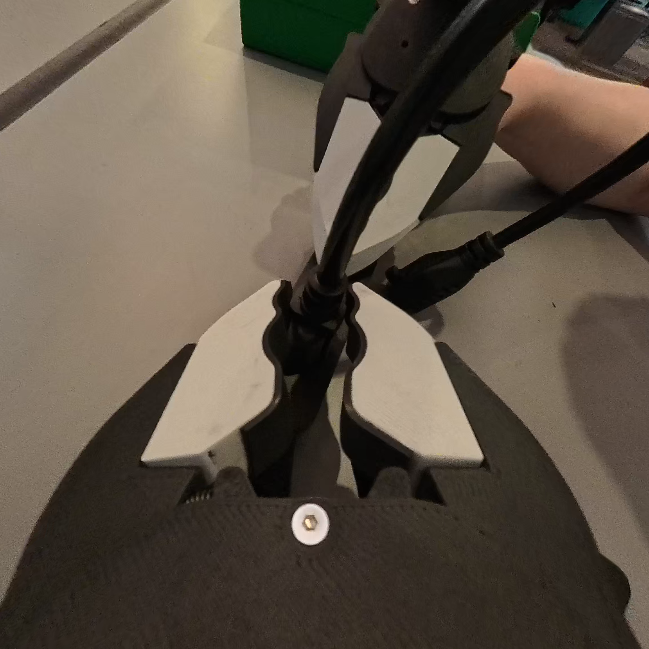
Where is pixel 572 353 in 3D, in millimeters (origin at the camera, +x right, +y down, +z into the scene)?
(179, 19, 233)

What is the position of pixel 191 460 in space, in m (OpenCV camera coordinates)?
(-0.027, 0.027, 0.065)

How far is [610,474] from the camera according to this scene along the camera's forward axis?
0.20m

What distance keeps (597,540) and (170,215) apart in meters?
0.31

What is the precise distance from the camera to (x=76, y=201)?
0.619 feet

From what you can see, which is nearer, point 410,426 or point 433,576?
point 433,576

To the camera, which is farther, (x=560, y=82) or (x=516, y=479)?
(x=560, y=82)

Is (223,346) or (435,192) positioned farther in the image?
(435,192)

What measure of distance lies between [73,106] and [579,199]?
1.091 feet

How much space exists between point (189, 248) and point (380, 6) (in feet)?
0.54

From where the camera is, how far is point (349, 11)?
278mm

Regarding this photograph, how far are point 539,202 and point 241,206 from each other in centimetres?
29.7

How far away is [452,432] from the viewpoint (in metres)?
0.07

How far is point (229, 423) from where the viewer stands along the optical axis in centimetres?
7.1

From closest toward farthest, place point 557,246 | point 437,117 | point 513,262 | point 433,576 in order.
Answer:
point 433,576
point 437,117
point 513,262
point 557,246

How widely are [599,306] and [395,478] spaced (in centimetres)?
29.7

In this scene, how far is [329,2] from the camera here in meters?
0.28

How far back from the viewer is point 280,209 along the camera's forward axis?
0.23m

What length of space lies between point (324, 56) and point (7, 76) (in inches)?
10.86

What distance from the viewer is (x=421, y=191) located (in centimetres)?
16.0

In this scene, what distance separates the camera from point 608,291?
27.7 centimetres

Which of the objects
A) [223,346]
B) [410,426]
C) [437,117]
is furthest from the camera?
[437,117]

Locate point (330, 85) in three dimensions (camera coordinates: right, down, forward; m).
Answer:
(0.003, -0.125, 0.155)
